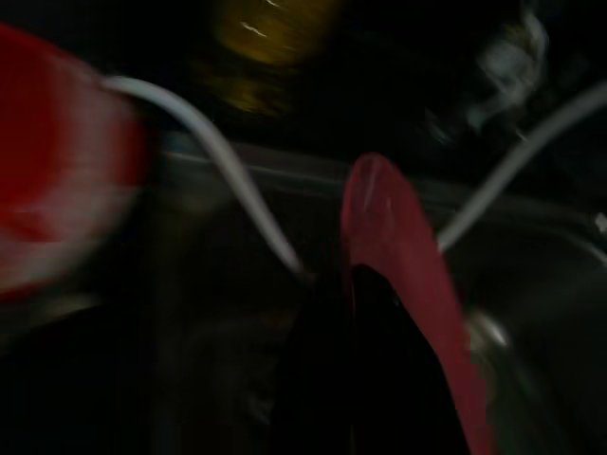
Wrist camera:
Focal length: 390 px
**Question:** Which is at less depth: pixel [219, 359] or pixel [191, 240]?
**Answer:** Pixel [191, 240] is closer to the camera.

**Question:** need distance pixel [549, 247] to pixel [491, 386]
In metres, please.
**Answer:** It's about 0.194 m.

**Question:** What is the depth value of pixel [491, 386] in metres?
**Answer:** Around 0.468 m.

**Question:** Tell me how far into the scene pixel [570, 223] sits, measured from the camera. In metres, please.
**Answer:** Its depth is about 0.368 m.

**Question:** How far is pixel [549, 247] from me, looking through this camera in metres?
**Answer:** Its depth is about 0.382 m.

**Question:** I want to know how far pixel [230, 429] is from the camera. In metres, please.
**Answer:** About 0.316 m.

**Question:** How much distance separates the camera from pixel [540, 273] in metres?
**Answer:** Depth: 0.416 m.

